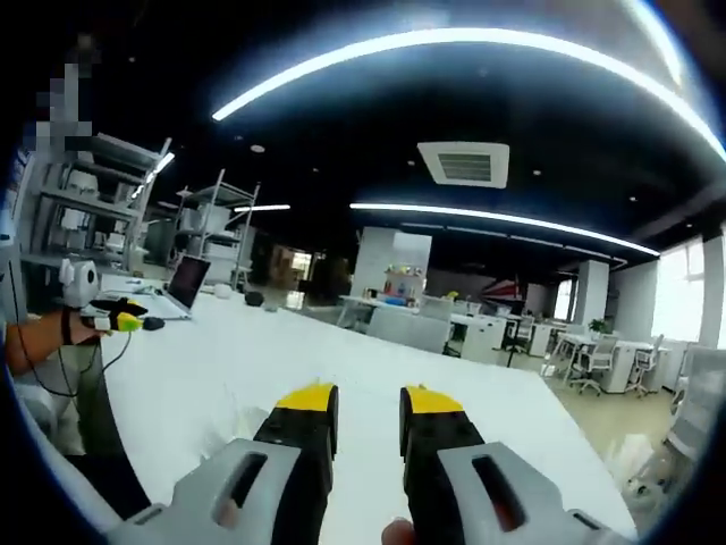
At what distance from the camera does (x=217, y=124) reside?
231.6cm

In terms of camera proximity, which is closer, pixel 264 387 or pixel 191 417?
pixel 191 417

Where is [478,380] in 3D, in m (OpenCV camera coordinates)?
(0.404, 0.393, 0.756)

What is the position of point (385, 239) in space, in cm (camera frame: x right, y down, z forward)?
(34.2, -72.3, 487.6)

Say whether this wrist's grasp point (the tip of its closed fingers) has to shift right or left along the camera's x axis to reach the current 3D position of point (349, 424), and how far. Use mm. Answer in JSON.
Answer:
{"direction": "left", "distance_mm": 49}

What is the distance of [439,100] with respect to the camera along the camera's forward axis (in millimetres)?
1721

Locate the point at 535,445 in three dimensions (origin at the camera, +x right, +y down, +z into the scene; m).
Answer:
(0.368, 0.377, 0.325)

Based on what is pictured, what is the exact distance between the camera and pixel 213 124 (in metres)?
2.301

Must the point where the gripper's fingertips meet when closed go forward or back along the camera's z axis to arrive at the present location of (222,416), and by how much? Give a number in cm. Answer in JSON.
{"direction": "forward", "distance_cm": 19.5}

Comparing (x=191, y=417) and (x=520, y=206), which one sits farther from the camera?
(x=520, y=206)

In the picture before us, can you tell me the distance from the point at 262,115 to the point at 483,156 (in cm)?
256.3

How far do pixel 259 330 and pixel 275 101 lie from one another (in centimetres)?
247.6

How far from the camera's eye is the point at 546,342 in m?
3.880

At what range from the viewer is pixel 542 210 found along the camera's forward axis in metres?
2.998

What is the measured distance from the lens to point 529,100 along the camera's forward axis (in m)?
1.293

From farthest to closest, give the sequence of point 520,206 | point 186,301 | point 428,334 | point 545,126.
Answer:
point 520,206 → point 545,126 → point 428,334 → point 186,301

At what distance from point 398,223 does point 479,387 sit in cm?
467.4

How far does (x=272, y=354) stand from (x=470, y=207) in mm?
3961

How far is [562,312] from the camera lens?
141.41 inches

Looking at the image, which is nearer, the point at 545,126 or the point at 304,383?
the point at 304,383

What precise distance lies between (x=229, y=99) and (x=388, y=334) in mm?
2784

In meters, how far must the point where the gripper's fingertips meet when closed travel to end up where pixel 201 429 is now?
0.374

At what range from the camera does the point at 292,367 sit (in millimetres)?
651

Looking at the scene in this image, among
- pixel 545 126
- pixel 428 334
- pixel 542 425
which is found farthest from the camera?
pixel 545 126

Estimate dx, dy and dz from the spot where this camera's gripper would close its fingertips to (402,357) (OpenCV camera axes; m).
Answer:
(0.131, 0.294, 0.838)

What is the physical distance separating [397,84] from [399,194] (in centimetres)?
239.7

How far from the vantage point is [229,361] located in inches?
21.98
